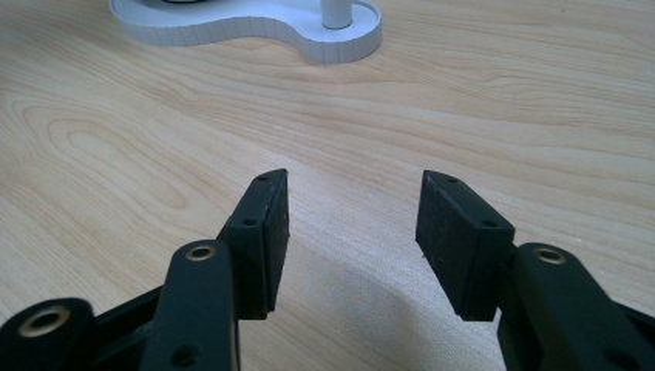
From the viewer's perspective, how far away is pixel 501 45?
21.4 cm

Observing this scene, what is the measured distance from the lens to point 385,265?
5.16 inches

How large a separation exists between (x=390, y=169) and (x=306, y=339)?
84 mm

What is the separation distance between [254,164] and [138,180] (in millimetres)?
60

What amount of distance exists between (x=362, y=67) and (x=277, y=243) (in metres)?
0.158

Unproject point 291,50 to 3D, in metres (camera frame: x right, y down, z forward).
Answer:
(-0.024, -0.094, 0.230)

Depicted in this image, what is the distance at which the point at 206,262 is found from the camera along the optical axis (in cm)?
6.7

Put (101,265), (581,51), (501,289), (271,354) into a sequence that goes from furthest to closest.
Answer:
(581,51)
(101,265)
(271,354)
(501,289)

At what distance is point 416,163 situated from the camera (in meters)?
0.161

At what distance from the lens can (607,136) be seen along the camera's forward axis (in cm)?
16.1

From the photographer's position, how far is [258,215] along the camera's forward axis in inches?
3.11

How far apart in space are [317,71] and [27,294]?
0.598 feet

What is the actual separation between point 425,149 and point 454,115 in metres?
0.030

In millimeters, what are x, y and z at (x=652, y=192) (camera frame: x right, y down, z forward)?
(138, 3, 141)

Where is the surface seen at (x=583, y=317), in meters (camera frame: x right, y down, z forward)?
(0.040, 0.021, 0.052)

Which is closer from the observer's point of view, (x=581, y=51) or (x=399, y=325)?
(x=399, y=325)

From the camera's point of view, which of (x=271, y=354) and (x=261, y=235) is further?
(x=271, y=354)

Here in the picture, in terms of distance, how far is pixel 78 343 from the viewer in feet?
0.170

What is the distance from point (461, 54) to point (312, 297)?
0.176 m

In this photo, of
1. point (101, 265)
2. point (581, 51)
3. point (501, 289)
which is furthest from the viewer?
point (581, 51)

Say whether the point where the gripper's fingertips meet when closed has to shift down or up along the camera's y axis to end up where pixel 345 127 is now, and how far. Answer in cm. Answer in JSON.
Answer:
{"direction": "up", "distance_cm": 4.0}

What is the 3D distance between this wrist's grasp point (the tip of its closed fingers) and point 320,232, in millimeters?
34

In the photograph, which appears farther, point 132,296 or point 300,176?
point 300,176

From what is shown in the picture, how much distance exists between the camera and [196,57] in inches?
9.29

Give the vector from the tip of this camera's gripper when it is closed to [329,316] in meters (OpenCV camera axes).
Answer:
(-0.008, 0.039, 0.009)

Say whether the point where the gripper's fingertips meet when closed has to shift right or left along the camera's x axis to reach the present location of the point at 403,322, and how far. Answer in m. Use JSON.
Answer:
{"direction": "right", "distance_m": 0.018}

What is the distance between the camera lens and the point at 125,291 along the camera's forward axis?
0.132 metres
